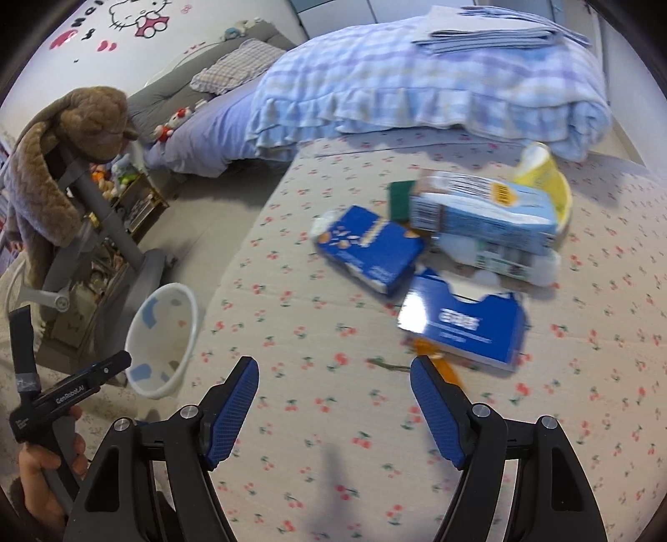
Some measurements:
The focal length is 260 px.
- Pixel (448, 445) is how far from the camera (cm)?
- 6.8 cm.
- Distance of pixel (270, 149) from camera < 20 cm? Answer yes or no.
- No.
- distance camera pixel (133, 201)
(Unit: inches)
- 49.1 in.
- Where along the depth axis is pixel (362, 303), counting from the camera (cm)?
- 22.8 cm.
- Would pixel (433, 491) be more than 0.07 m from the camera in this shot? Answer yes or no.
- Yes.
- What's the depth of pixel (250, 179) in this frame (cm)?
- 107.3 cm.
